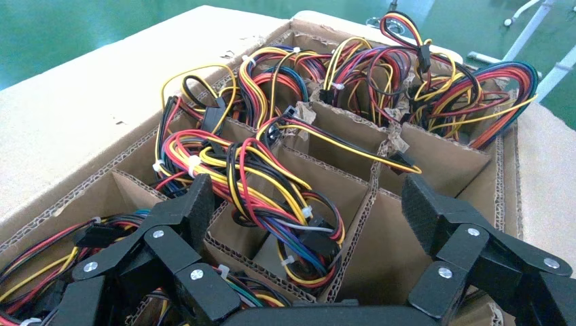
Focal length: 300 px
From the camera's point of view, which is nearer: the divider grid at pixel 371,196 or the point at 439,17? the divider grid at pixel 371,196
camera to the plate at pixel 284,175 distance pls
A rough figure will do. I can't tell, because I don't see any plate.
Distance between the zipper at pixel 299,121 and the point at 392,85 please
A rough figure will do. The camera can't see the zipper from here.
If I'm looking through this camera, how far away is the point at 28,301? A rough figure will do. 16 cm
